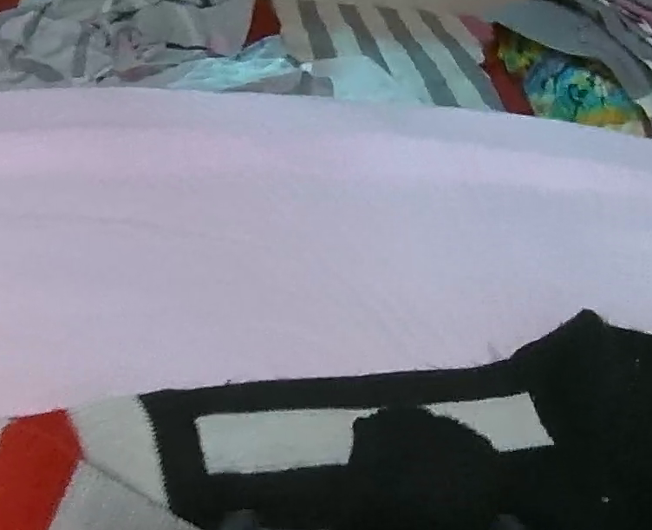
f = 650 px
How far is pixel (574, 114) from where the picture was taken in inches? 40.4 inches.
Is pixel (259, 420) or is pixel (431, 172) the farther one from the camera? Pixel (431, 172).
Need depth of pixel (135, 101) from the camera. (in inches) 14.2 inches.
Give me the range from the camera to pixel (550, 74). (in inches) 43.8 inches.
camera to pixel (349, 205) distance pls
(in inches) 11.5 inches.
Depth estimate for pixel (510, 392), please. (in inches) 8.2 inches.
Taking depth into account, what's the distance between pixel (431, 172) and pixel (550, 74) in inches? 36.2 inches.
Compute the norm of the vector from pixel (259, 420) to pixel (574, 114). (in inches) 39.1 inches.
